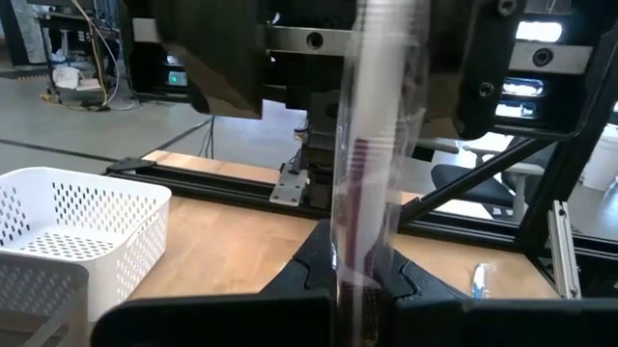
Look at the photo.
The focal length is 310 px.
The point at x=123, y=223 to the wrapped toothbrush at x=372, y=145, how far?
(A) 17.2 in (B) 30.6 in
(A)

How far do you reckon the point at x=584, y=97 is from the point at x=592, y=266?
(A) 48.6 in (B) 22.6 in (C) 71.2 in (D) 33.2 in
(B)

Which sits in front relative to the camera, the wrapped toothbrush at x=372, y=145 or the point at x=584, y=97?
(A) the point at x=584, y=97 (B) the wrapped toothbrush at x=372, y=145
(B)

Estimate the camera's range to the point at x=300, y=22.
(A) 4.9 in (B) 3.0 in
(A)

What depth would a depth sensor at the camera report for the point at x=150, y=172?
(A) 46.7 in (B) 22.7 in
(B)

Identify the one closer to the camera: the point at x=189, y=315 or the point at x=592, y=266.
(A) the point at x=592, y=266 (B) the point at x=189, y=315
(B)

How much distance lies between the point at x=150, y=172 and the point at x=300, y=22, point to point?
(A) 21.4 in (B) 44.1 in
(A)

Who's closer to the camera, the point at x=123, y=223 or the point at x=217, y=131?
(A) the point at x=217, y=131 (B) the point at x=123, y=223
(B)

